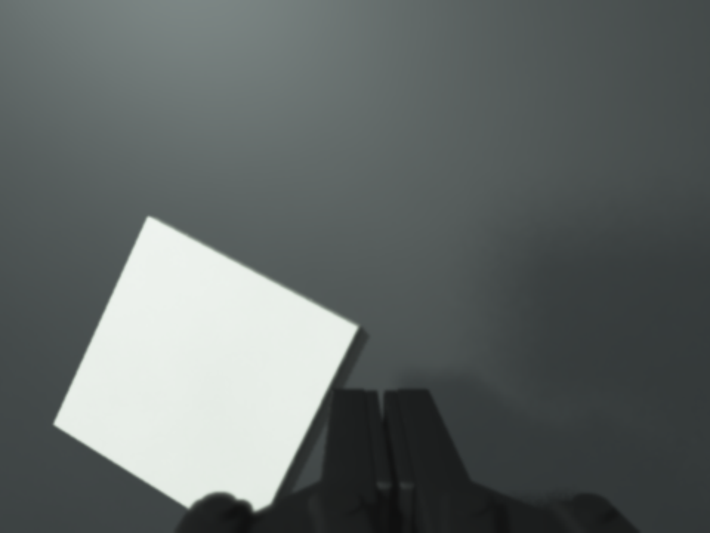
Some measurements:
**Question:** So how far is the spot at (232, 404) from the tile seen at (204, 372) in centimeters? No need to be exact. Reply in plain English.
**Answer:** Between the spot at (232, 404) and the tile seen at (204, 372), the distance is 1 cm.

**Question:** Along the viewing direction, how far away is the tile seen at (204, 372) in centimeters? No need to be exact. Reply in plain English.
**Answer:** The tile seen at (204, 372) is at a depth of 19 cm.

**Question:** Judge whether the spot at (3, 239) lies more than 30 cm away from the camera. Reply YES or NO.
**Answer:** NO.

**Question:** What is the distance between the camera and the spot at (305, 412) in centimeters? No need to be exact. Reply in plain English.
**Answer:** The camera depth at the spot at (305, 412) is 19 cm.

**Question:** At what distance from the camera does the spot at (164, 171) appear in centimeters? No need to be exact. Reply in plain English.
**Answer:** The camera depth at the spot at (164, 171) is 20 cm.

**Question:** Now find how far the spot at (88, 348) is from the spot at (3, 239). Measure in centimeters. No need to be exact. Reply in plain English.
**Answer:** Going straight from the spot at (3, 239) to the spot at (88, 348) covers 4 cm.

